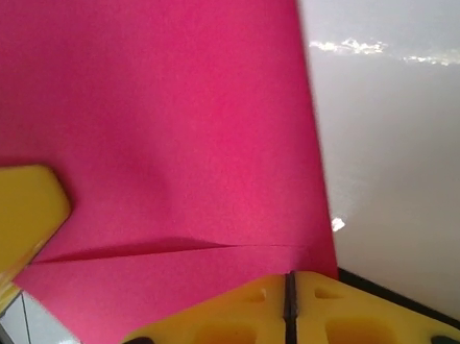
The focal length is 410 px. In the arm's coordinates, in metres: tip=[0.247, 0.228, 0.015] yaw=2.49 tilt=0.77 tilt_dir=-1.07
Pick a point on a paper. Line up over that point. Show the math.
Paper: pixel (140, 64)
Where the gripper would land: (305, 287)
Error right in the image ~ -0.043 m
Error up in the image ~ 0.053 m
Image right, in the arm's axes = (cos(yaw), sin(yaw)) = (cos(2.49), sin(2.49)) = (-0.795, 0.606)
Image up, in the arm's axes = (-sin(yaw), cos(yaw)) = (-0.606, -0.795)
Move = error right * image right + error up * image up = -0.043 * (-0.795, 0.606) + 0.053 * (-0.606, -0.795) = (0.002, -0.068) m
Goal = tip + move = (0.247, 0.228) + (0.002, -0.068) = (0.249, 0.160) m
Length of the move = sqrt(0.002**2 + (-0.068)**2) = 0.068 m
Lined up before the move (within 0.02 m)? 0.068 >= 0.02, so no
